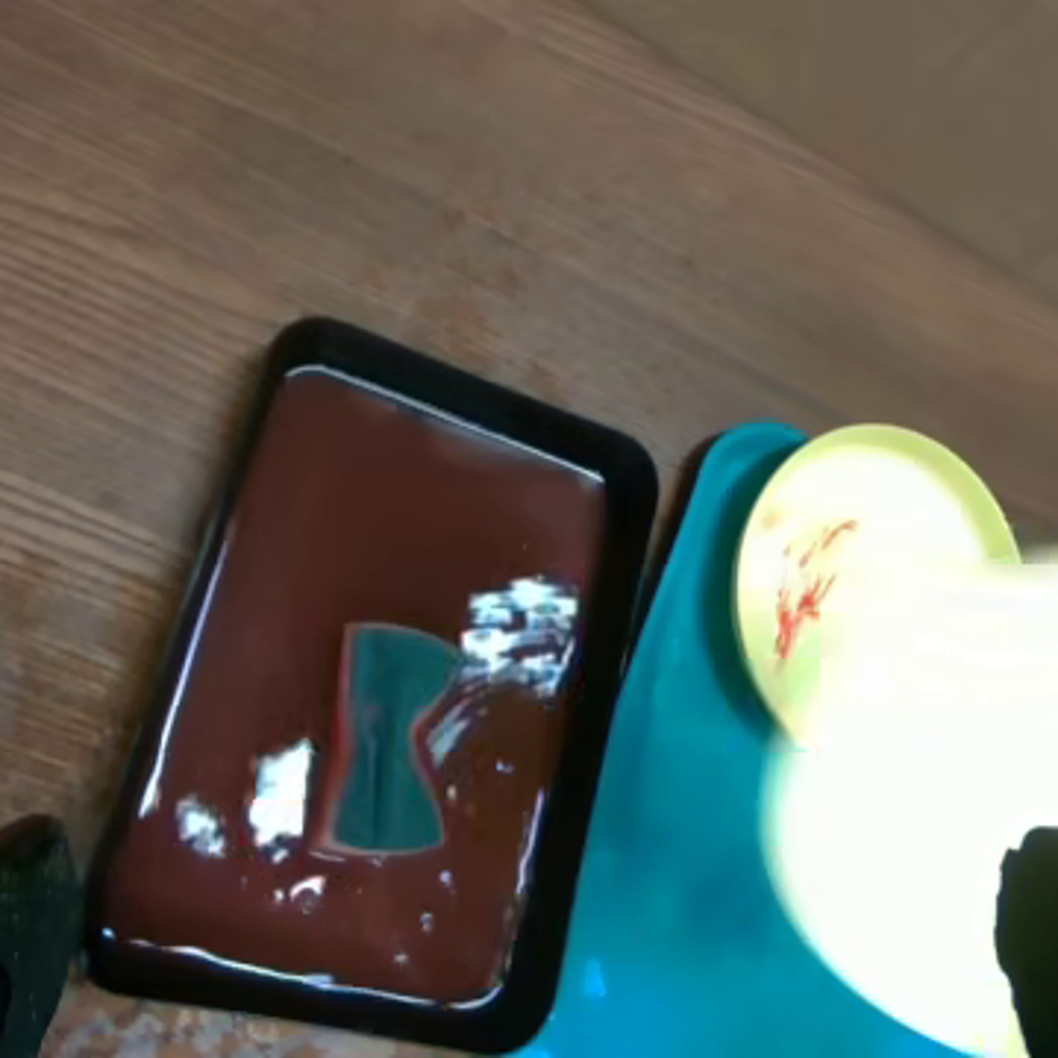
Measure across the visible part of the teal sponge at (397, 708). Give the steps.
True span: about 9.5 cm
Edges: (387, 850), (404, 627)
Span in pixels = sqrt((404 - 387)^2 + (850 - 627)^2) = 224 px
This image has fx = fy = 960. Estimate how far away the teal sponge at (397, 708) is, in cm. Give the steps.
Depth = focal length * true span / span in pixels = 960 * 9.5 / 224 = 40.7 cm
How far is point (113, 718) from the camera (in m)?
0.378
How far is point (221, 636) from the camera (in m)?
0.397
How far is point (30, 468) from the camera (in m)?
0.385
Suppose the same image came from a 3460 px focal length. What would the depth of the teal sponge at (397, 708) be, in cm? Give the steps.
Depth = focal length * true span / span in pixels = 3460 * 9.5 / 224 = 146.7 cm
